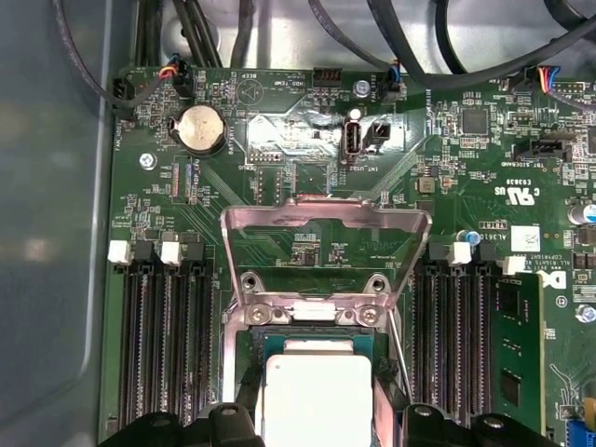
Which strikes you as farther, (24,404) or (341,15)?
(341,15)

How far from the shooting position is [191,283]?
0.158 m

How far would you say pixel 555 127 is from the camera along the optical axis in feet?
0.550

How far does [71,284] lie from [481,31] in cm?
22.1

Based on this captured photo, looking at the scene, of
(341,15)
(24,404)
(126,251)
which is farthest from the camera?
(341,15)

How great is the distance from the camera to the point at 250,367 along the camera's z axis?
0.154 meters

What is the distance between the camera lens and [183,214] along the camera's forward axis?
16.3 cm

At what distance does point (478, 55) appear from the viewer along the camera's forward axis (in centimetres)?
18.2

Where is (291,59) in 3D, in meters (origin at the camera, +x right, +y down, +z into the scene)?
(-0.003, -0.084, 0.183)

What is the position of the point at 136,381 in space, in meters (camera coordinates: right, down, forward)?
(-0.068, 0.065, 0.156)

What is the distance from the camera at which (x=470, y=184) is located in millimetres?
166

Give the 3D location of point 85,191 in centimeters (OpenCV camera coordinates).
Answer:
(-8.5, -1.5, 14.8)

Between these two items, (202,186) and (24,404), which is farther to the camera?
(202,186)

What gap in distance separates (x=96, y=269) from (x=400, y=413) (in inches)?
5.12

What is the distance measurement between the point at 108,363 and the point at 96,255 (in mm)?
46

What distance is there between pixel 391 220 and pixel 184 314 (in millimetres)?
98

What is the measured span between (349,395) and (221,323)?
0.060 metres

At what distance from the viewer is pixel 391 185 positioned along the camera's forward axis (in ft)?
0.542

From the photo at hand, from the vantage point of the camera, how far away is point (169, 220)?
0.162 meters

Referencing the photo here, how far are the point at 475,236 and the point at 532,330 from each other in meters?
0.042

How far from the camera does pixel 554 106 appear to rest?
0.168 m

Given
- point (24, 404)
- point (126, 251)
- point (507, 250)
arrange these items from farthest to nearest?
1. point (507, 250)
2. point (126, 251)
3. point (24, 404)
